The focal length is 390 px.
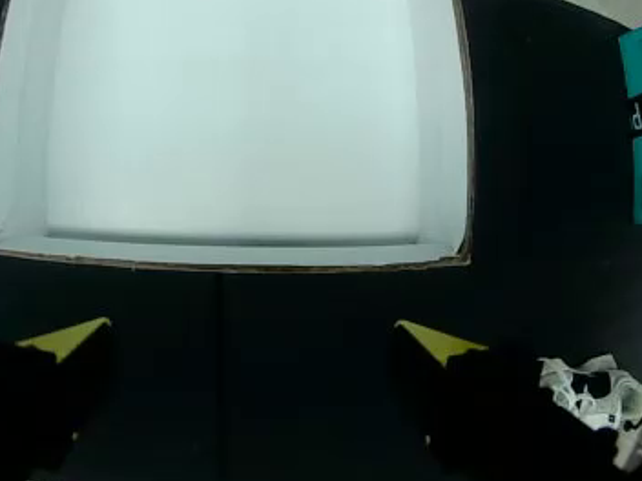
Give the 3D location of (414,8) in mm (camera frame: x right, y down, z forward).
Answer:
(105, -227, 330)

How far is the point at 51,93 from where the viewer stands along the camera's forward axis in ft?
0.94

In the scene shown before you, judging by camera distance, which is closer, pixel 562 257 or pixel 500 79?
pixel 500 79

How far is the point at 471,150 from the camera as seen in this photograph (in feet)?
0.89

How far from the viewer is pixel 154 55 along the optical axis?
305 millimetres

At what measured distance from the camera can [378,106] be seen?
35.1 centimetres

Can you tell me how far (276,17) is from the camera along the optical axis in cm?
32.1

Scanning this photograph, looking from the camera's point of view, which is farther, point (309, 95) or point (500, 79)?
point (500, 79)

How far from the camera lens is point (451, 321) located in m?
0.40

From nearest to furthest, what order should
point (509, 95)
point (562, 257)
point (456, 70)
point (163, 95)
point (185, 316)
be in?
point (456, 70), point (163, 95), point (185, 316), point (509, 95), point (562, 257)

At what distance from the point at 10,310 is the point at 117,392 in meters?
0.15

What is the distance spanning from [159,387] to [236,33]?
365 mm

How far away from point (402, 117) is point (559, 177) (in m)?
0.23

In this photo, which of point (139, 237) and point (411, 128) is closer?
point (139, 237)

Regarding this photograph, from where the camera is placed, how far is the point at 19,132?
0.24 m

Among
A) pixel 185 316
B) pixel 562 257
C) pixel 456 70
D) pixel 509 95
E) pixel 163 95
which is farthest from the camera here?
pixel 562 257

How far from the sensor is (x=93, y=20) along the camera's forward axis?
0.937ft

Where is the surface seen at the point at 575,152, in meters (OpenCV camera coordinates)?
(0.334, -0.098, 0.407)

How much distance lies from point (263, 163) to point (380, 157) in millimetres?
111

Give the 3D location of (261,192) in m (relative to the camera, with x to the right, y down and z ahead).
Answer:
(-0.053, -0.044, 0.343)

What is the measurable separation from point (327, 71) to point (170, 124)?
155mm

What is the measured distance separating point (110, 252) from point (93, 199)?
0.10 m

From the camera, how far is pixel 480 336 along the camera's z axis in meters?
0.41
